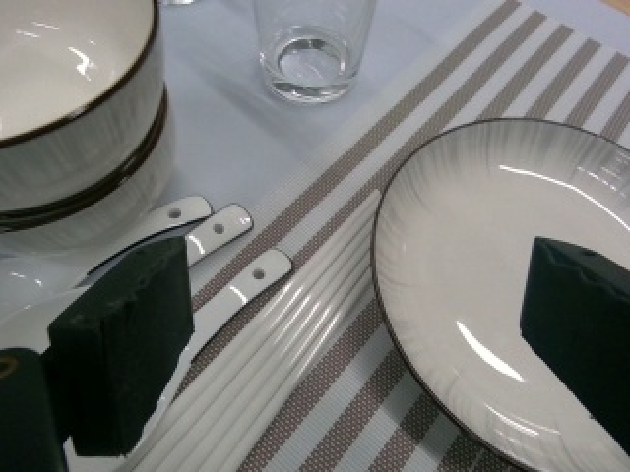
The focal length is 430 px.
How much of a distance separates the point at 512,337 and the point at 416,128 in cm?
13.6

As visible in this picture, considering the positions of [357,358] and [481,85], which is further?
[481,85]

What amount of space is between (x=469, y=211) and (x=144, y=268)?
20.2 cm

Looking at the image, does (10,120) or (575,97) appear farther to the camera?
(575,97)

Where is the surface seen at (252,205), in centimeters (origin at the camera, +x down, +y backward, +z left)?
(-1.7, -23.9, 3.4)

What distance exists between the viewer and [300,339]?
0.667 ft

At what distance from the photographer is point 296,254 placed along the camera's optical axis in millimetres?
227

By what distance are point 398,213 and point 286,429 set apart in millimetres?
115

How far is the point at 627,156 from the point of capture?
23.1 cm

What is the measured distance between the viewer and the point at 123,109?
13.5 cm

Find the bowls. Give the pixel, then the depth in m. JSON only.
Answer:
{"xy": [22, 118], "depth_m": 0.185}

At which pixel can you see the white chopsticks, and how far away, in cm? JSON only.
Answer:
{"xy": [278, 335], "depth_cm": 20.3}

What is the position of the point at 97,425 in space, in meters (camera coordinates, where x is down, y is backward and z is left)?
(0.030, -0.068, 0.034)

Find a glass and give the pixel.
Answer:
[310,48]

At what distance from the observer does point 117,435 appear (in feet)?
0.224

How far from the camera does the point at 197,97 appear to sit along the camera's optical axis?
27.4cm

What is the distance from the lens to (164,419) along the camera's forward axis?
0.184 m

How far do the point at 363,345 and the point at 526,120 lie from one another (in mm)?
153

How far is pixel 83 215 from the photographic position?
0.166 metres

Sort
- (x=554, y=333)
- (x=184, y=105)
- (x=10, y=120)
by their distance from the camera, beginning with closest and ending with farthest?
(x=554, y=333), (x=10, y=120), (x=184, y=105)
